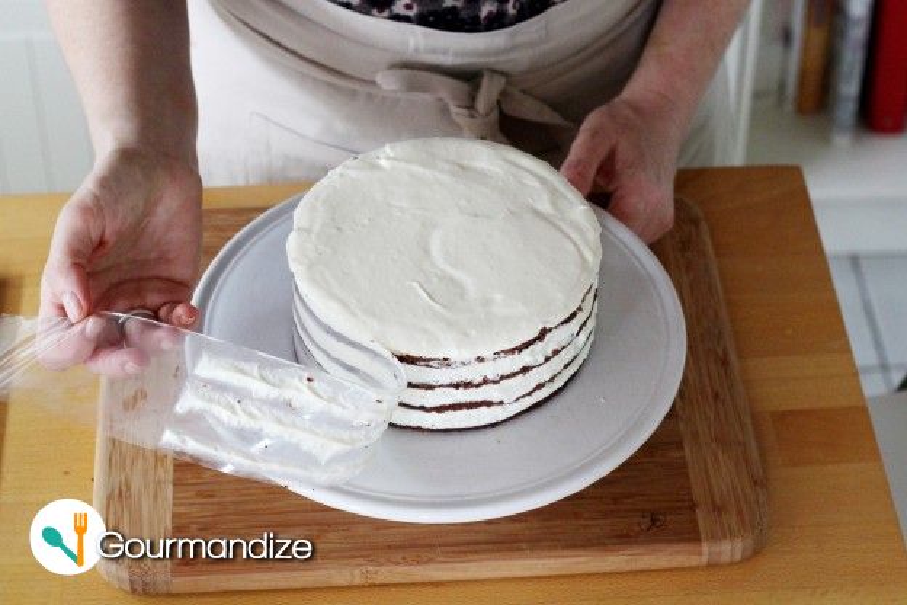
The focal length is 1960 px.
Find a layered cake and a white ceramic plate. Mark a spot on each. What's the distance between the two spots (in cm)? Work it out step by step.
Layered cake: at (449, 275), depth ~ 119.9 cm
White ceramic plate: at (505, 447), depth ~ 121.2 cm
Difference in the image plane ~ 11.1 cm
Depth difference = 121.2 - 119.9 = 1.3 cm
Distance = sqrt(difference in the image plane**2 + depth difference**2) = sqrt(11.1**2 + 1.3**2) = 11.2 cm
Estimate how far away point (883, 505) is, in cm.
127.0
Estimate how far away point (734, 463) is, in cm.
127.4
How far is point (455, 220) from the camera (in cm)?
123.4
